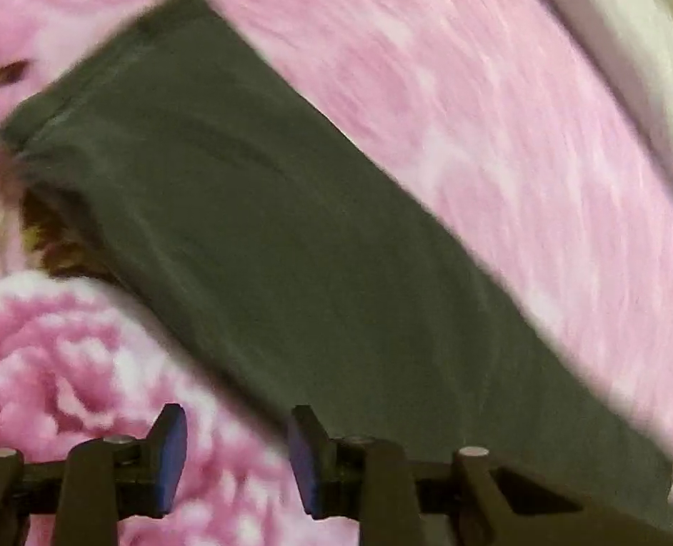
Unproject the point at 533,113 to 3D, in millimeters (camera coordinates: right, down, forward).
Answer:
(216, -170, 530)

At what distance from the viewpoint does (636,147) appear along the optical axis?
0.74 m

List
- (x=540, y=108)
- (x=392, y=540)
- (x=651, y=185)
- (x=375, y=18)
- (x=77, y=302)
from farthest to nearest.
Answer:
(x=651, y=185) > (x=540, y=108) > (x=375, y=18) > (x=77, y=302) > (x=392, y=540)

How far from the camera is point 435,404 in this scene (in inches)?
12.23

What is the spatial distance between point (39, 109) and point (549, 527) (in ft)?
0.76

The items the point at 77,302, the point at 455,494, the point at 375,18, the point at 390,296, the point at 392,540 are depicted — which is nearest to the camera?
the point at 392,540

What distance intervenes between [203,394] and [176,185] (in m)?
0.10

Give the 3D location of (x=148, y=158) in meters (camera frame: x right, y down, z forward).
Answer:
(-0.085, -0.054, 0.231)

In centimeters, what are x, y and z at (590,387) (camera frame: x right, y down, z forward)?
(23.5, 10.0, 44.0)

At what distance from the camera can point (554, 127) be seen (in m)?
0.56

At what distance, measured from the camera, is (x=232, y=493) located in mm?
229

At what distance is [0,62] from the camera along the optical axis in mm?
207

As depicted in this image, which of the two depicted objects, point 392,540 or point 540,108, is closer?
point 392,540

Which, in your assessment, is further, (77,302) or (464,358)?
(464,358)

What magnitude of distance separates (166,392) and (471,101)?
14.69 inches

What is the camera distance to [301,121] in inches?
12.00

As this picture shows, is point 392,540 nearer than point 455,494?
Yes

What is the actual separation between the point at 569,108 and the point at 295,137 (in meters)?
0.46

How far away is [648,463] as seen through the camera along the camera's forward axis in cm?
44.9

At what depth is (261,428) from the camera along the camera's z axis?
246 millimetres

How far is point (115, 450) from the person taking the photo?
91mm

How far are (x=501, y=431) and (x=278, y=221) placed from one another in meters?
0.21

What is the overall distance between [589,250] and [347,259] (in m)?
0.36
